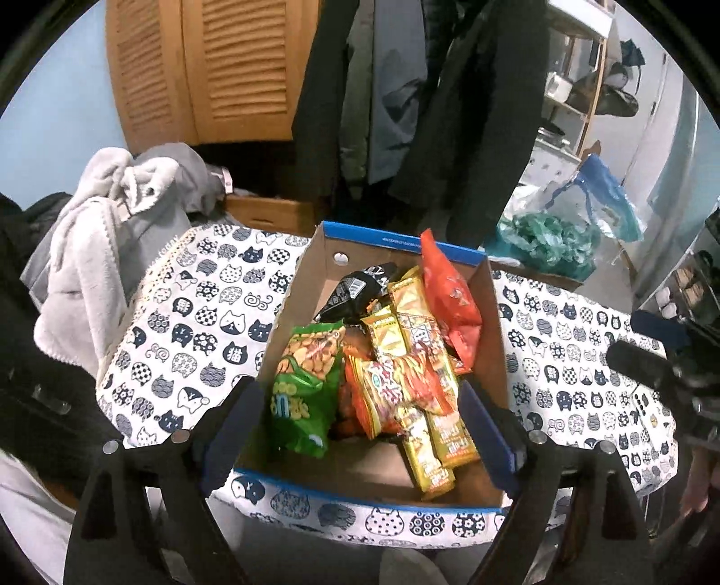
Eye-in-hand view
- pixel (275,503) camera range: 23.3 cm
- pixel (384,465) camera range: 27.8 cm
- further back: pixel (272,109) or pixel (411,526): pixel (272,109)
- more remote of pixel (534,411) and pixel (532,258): pixel (532,258)
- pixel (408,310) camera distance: 29.4 cm
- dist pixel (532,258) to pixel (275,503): 63.9 cm
